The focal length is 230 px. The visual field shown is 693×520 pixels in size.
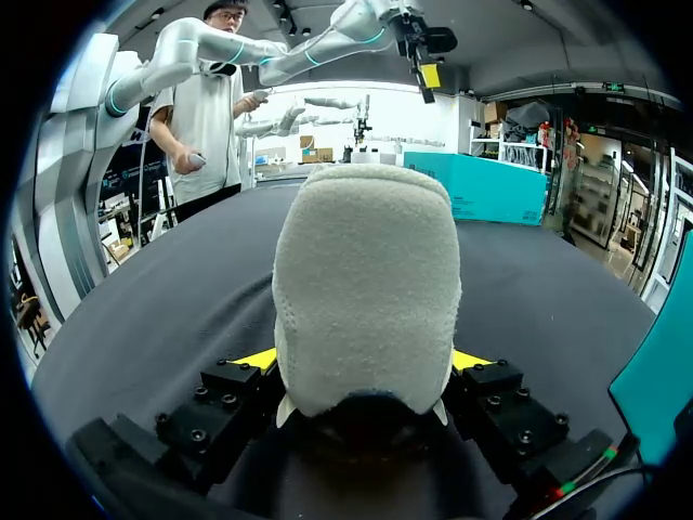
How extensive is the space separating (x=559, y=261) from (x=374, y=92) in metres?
4.94

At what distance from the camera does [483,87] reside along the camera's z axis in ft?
10.34

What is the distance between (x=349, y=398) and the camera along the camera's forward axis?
61 mm

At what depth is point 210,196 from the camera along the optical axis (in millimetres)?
704

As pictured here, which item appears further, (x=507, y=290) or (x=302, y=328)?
(x=507, y=290)

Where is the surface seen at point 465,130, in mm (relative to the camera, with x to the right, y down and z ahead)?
(2198, -2949, 3949)

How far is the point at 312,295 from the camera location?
0.06 m

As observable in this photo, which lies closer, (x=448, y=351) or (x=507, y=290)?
(x=448, y=351)

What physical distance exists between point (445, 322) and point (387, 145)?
4254 millimetres

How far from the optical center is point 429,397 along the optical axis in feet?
0.21

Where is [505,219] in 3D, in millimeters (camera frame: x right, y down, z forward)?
(334, -111, 455)

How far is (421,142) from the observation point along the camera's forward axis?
3.68 metres

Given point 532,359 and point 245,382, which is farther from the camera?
point 532,359

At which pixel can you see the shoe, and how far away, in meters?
[363, 294], 0.062 meters

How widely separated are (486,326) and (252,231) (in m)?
0.38

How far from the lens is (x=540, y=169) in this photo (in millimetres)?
2266

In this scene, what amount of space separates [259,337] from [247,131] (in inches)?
80.03

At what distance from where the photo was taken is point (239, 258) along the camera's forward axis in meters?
0.27
